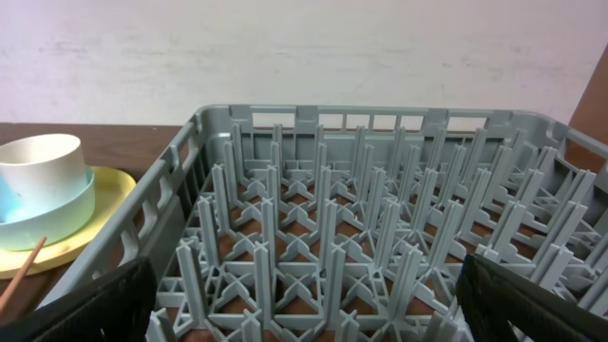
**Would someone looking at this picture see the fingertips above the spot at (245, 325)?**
Yes.

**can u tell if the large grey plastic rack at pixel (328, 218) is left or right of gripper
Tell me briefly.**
Confirmed: right.

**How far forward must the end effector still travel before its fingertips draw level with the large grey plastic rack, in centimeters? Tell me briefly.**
Around 15.4 centimetres forward.

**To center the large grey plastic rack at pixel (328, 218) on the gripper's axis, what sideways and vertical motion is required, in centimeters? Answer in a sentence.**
The gripper should go 2.2 centimetres right and 7.8 centimetres down.

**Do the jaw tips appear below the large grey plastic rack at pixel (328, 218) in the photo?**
Yes.

